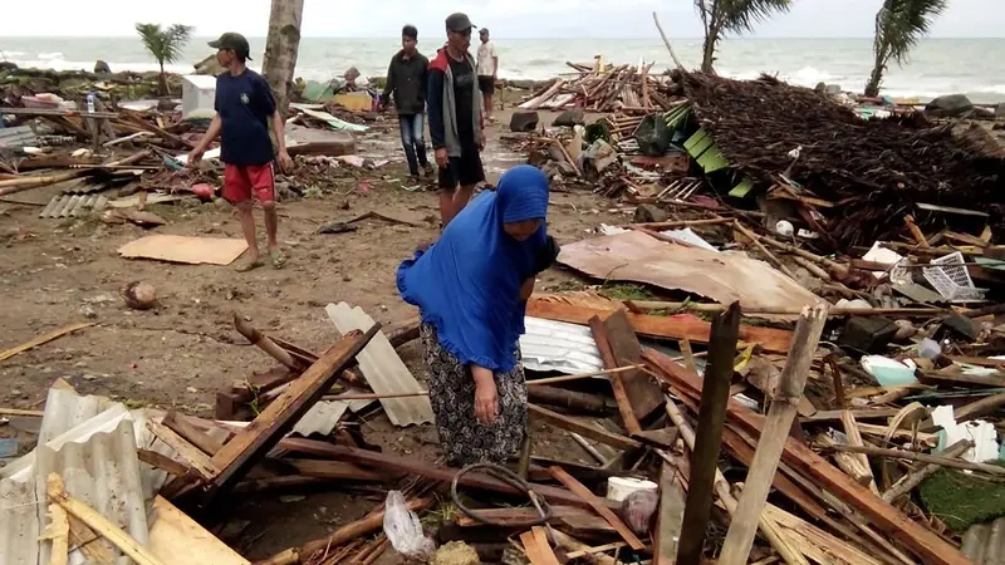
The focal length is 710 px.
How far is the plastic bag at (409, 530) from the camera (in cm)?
315.2
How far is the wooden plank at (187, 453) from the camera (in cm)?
306.8
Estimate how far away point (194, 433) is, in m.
3.213
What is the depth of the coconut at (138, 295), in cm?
568.0
